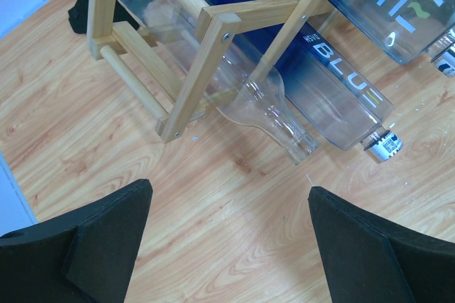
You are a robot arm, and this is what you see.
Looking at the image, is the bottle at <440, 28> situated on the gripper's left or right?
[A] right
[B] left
[A] right
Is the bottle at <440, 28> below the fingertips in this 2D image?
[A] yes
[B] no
[B] no
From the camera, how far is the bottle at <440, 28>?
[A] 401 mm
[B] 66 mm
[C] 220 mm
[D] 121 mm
[C] 220 mm
